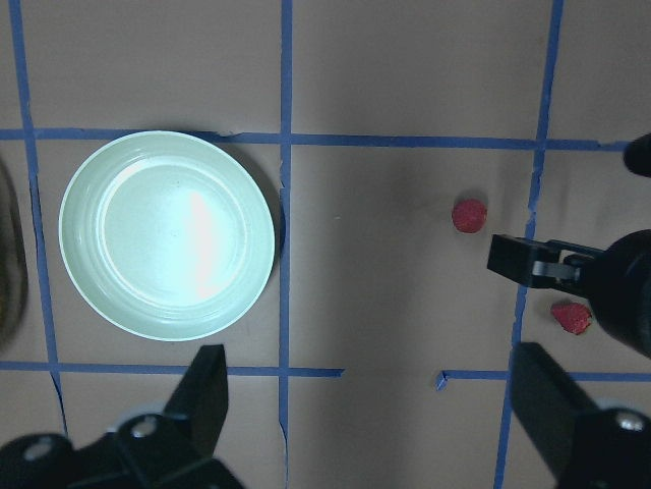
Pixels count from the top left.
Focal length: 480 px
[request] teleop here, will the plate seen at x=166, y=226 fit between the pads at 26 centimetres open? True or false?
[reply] true
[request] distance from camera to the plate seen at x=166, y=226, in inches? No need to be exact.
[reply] 18 inches
